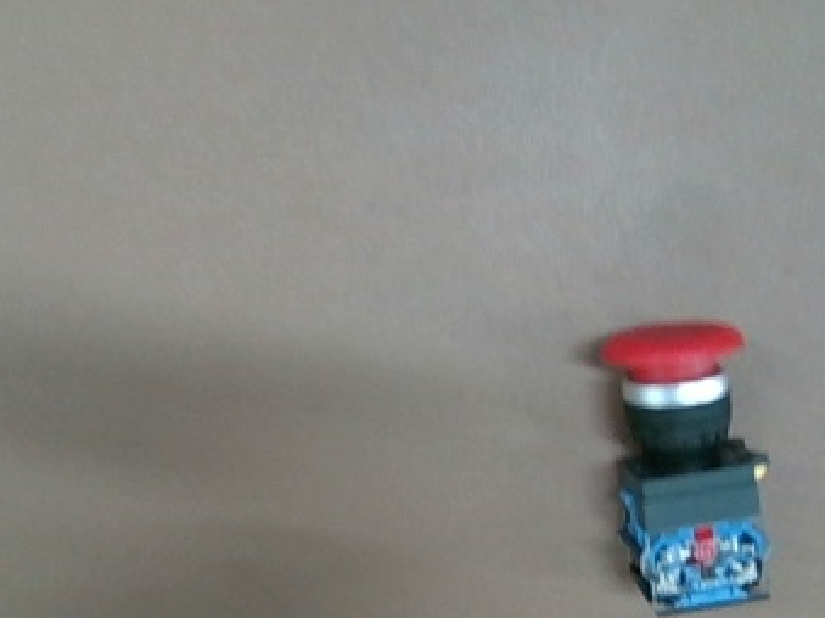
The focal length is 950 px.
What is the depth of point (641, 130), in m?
0.275
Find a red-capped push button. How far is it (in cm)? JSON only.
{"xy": [660, 354], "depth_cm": 25.0}
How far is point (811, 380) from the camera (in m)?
0.283
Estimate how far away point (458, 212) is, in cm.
27.8
